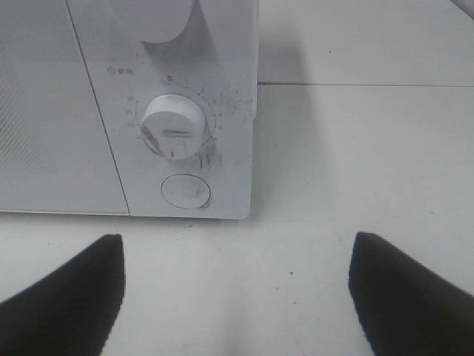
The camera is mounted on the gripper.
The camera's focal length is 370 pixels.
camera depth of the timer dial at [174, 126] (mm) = 215
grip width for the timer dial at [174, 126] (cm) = 3.7
